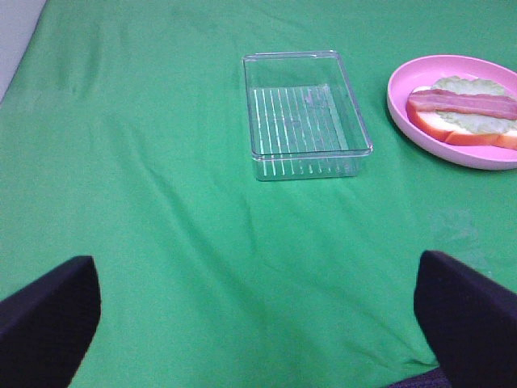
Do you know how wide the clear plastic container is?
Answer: From the image, the width of the clear plastic container is estimated at 142 mm.
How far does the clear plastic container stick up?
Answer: The clear plastic container rises 47 mm from the tabletop.
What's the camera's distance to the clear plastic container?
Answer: From where the picture was taken, the clear plastic container is about 534 mm away.
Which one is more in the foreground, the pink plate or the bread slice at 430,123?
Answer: Of the two, the pink plate and the bread slice at 430,123, the one nearest the camera is the bread slice.
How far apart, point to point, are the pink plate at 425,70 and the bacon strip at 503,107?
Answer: The vector from the pink plate at 425,70 to the bacon strip at 503,107 has a length of 119 mm.
